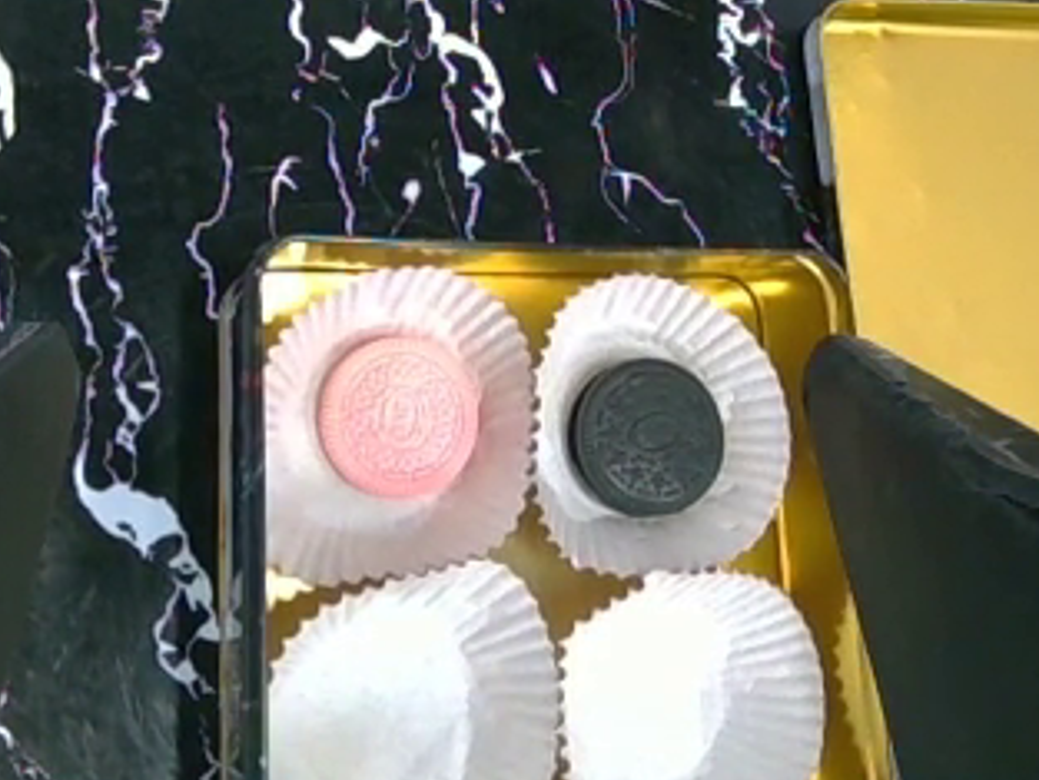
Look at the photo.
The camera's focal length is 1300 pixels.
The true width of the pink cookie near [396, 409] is 44 millimetres.
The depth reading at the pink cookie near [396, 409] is 353 millimetres.
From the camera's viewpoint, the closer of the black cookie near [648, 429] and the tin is the tin.
